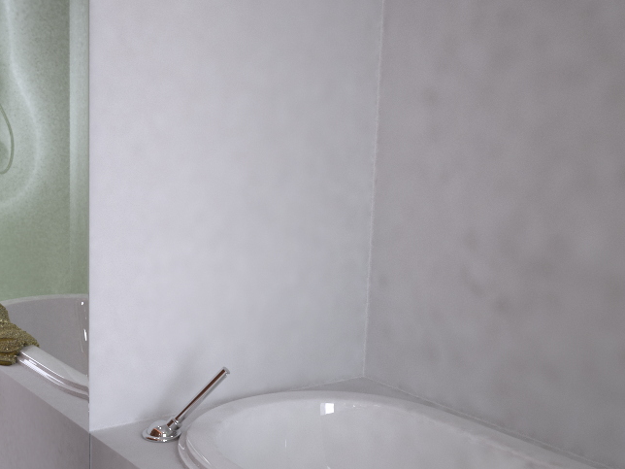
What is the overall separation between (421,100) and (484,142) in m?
0.29

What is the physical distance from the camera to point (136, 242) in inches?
93.8

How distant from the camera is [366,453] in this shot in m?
2.63

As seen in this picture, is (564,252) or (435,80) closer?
(564,252)

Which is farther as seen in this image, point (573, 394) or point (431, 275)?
point (431, 275)

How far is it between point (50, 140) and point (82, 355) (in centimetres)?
59

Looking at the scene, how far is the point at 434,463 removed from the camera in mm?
2509

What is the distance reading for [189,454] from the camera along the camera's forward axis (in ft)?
7.13

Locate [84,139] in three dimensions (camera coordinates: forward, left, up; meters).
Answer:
(2.22, 0.60, 0.25)

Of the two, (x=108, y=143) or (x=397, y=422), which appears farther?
(x=397, y=422)

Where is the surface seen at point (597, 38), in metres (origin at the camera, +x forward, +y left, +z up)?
(2.28, -0.73, 0.50)

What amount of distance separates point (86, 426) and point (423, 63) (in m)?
1.50

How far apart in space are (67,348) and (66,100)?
654 mm

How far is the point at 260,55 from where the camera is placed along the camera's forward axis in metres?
2.58

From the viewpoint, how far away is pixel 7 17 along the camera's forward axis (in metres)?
2.06

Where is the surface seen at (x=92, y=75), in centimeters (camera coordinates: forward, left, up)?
(224, 58, 42)

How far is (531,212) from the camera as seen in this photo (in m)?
2.46

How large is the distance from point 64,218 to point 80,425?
575mm

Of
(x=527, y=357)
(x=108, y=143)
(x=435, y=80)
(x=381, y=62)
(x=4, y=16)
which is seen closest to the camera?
(x=4, y=16)

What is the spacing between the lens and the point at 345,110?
2.82 m

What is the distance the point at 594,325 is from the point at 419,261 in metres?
0.63

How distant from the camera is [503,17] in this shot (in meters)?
2.50

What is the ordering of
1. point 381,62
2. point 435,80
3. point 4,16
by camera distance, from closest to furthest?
1. point 4,16
2. point 435,80
3. point 381,62
